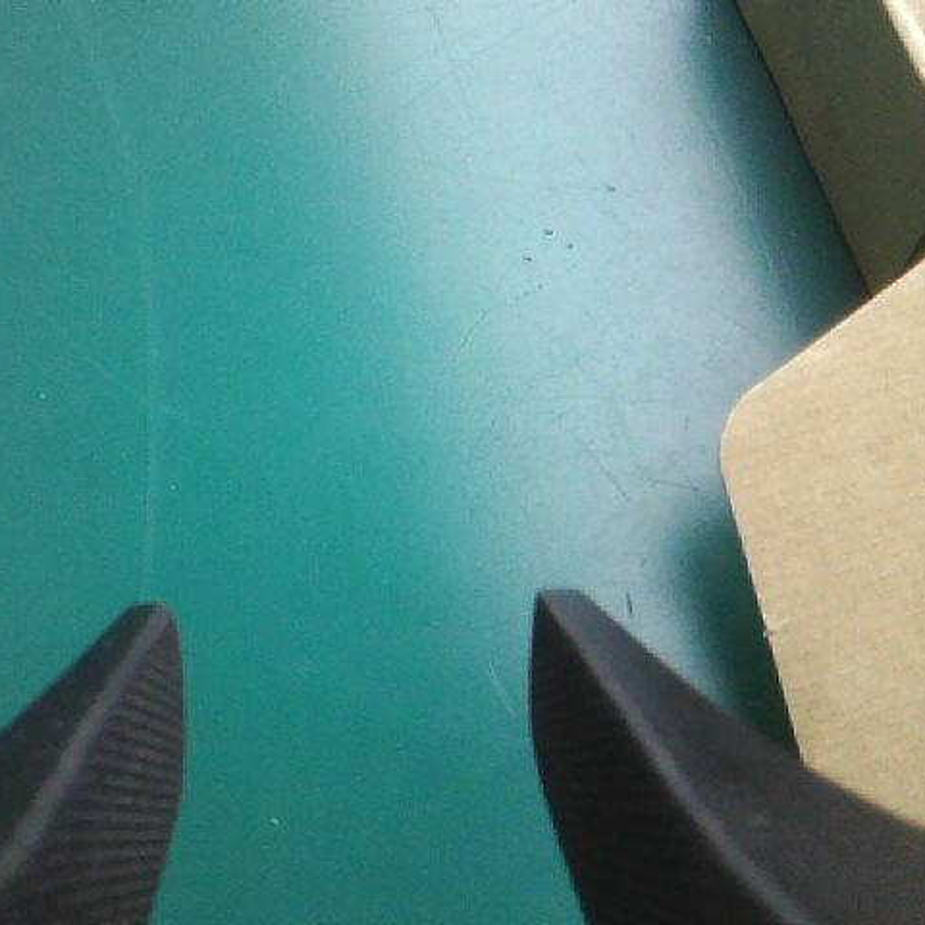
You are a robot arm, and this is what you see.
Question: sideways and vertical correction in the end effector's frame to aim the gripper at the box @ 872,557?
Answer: It's 131 mm to the right and 46 mm down.

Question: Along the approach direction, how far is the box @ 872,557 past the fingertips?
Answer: About 109 mm.

